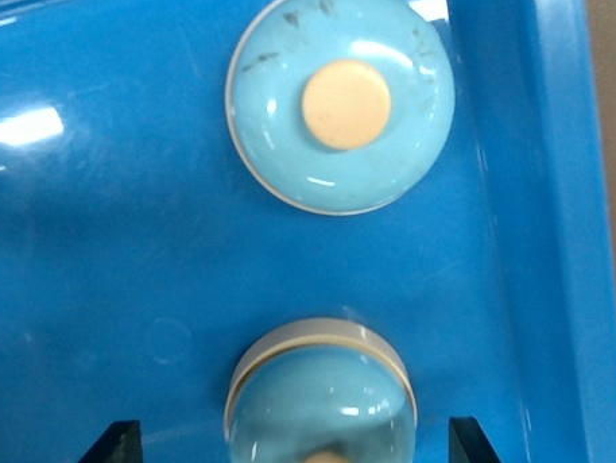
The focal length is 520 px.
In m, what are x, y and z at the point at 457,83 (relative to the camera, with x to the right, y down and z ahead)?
(0.045, -0.045, 0.155)

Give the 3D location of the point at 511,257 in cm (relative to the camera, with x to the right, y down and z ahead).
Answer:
(6.5, 0.8, 16.4)

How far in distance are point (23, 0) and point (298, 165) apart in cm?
9.1

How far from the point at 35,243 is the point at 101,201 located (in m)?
0.026

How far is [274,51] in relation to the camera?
0.126 m

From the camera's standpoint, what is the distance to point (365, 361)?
0.525ft

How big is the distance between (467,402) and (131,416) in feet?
0.394

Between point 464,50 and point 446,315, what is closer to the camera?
point 464,50

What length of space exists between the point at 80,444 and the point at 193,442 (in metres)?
0.040

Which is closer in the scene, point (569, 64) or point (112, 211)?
point (569, 64)

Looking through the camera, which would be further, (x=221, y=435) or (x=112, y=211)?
(x=221, y=435)

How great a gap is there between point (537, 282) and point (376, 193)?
6.0 centimetres

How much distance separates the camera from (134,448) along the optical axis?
5.75 inches

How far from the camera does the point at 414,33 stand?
0.124 metres

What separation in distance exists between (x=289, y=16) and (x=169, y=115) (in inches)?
2.12

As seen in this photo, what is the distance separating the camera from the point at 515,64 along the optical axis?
13.6 cm

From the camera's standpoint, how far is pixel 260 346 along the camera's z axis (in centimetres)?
17.4

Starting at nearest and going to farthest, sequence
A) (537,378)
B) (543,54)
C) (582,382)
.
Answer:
(543,54) < (582,382) < (537,378)

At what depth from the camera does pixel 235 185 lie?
0.545ft

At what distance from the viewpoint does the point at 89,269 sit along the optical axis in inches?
6.79

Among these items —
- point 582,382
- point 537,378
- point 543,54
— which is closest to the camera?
point 543,54

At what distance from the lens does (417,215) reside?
168 millimetres

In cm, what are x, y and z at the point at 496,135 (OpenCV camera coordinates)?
(5.6, -2.8, 15.2)
